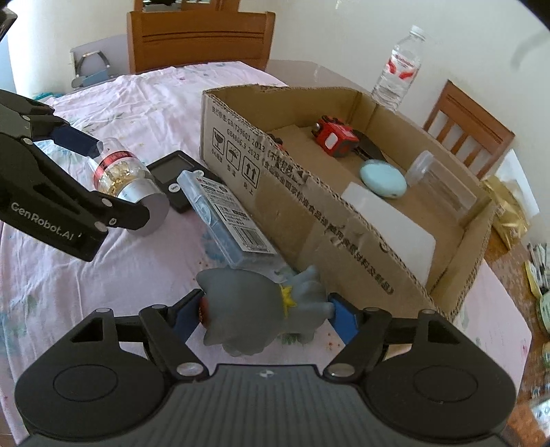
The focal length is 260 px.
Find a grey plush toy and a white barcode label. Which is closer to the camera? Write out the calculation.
Grey plush toy: pixel (245, 309), depth ~ 11.7 cm
White barcode label: pixel (251, 239), depth ~ 16.0 cm
Depths: 11.7 < 16.0
Answer: grey plush toy
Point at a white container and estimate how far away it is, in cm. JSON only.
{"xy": [426, 173], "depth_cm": 25.3}
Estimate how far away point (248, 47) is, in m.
0.540
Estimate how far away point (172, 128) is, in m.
0.273
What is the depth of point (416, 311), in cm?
11.2
